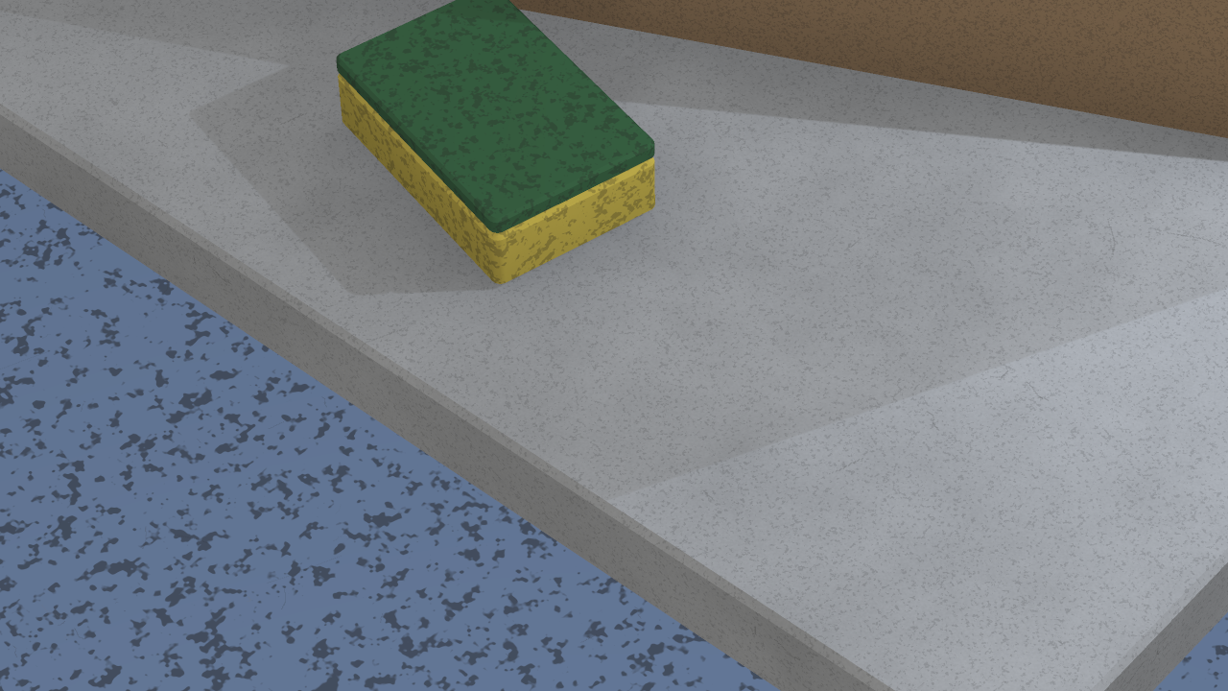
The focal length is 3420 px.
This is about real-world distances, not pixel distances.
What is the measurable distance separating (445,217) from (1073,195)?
0.182m

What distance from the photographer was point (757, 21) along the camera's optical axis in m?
1.028

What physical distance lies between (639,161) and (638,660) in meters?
0.857

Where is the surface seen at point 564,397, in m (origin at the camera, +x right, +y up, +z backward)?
(-0.014, -0.014, -0.942)

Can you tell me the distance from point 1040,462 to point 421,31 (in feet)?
0.745

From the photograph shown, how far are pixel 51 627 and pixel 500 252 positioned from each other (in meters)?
0.920

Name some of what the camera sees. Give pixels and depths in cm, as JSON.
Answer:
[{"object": "sponge", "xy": [496, 134], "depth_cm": 97.5}]

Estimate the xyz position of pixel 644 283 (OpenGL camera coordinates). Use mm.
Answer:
(9, 18, -972)

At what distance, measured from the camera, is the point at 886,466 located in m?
0.923

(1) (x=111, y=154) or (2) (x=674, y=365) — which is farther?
(1) (x=111, y=154)

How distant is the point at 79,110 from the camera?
1024 mm

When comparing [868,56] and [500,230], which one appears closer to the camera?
[500,230]

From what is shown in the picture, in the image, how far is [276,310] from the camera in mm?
978

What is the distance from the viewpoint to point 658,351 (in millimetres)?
953

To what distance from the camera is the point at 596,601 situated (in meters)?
1.829

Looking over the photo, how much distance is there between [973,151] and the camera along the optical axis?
3.302 ft

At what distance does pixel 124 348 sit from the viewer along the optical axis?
1.961 m
